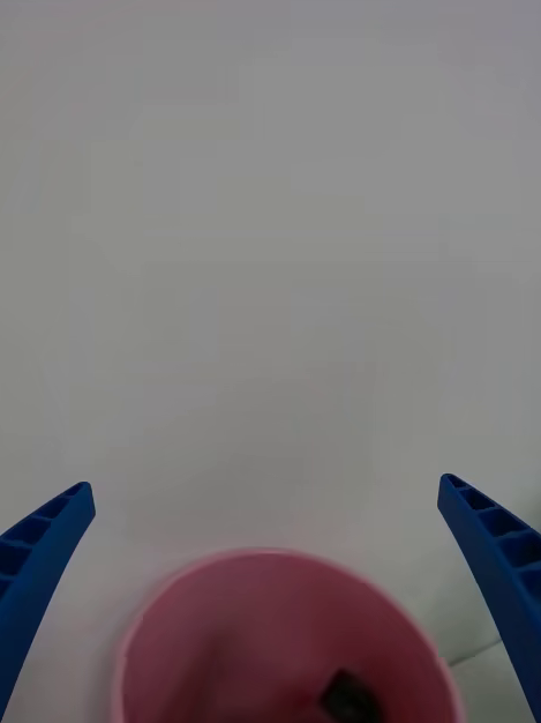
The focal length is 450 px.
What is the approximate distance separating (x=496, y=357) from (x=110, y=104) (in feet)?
1.03

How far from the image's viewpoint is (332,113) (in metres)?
0.23

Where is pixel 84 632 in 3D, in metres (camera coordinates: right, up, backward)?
(-0.107, -0.156, -0.258)

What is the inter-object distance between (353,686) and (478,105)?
357mm

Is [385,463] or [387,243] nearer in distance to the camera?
[387,243]

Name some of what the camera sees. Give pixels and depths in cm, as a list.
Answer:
- pink bin [273, 640]: 29.7 cm
- bottle [344, 695]: 26.3 cm

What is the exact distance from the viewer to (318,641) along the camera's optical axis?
11.50 inches

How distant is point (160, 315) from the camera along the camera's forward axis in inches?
8.84

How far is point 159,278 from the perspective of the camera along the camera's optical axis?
21.9 cm

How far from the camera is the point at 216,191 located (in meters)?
0.22

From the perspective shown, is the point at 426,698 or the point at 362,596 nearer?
the point at 426,698

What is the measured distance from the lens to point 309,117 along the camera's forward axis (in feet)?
0.75

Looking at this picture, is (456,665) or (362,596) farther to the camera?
(456,665)

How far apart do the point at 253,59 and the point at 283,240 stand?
0.276 ft

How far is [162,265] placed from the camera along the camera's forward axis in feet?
0.71

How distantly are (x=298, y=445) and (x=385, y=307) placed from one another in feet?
0.34

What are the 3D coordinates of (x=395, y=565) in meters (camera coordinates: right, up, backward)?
(0.104, -0.170, -0.376)

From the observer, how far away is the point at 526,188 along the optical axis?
0.31 m
